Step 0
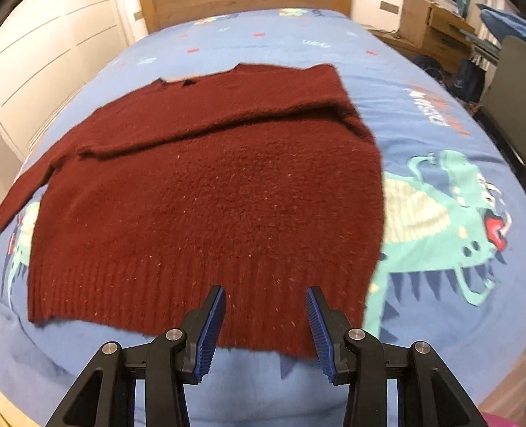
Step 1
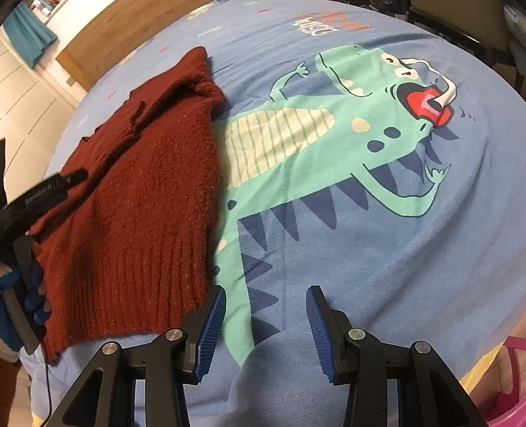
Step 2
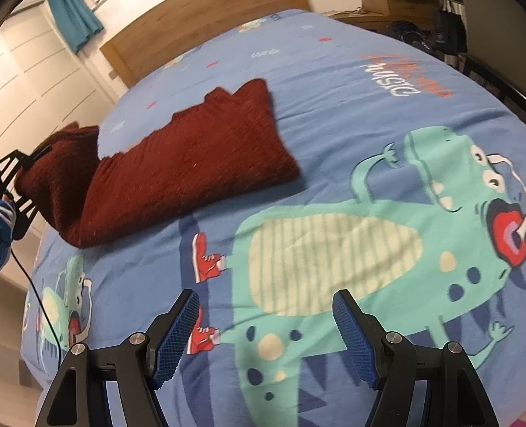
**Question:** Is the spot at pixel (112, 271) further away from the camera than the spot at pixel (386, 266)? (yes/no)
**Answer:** yes

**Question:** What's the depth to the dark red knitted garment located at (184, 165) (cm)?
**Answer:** Approximately 23.8 centimetres.

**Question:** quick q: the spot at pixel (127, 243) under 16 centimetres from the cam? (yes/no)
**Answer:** no

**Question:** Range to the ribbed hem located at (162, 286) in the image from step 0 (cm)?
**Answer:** 17.2 centimetres from the camera.

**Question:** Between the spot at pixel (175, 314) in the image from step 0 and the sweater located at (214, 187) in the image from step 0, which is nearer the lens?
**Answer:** The spot at pixel (175, 314) in the image from step 0 is closer to the camera.

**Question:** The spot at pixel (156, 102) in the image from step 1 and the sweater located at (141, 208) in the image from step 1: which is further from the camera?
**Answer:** It would be the spot at pixel (156, 102) in the image from step 1.

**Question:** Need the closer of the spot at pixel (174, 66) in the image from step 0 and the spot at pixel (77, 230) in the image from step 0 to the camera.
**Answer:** The spot at pixel (77, 230) in the image from step 0 is closer to the camera.

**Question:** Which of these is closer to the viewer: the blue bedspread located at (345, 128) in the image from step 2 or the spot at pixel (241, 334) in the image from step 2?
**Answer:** The closer one is the spot at pixel (241, 334) in the image from step 2.

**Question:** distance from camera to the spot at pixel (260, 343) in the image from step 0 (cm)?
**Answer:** The depth is 14.9 centimetres.

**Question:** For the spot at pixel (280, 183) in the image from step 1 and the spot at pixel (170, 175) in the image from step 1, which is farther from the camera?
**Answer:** The spot at pixel (170, 175) in the image from step 1 is farther.

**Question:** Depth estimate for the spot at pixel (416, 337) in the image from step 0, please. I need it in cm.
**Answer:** 14.5 centimetres.

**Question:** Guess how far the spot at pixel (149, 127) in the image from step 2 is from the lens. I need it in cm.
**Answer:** That's 46.7 centimetres.

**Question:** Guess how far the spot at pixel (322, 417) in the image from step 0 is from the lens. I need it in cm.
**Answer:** About 12.8 centimetres from the camera.

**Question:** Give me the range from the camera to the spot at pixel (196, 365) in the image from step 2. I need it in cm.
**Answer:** 14.5 centimetres or so.

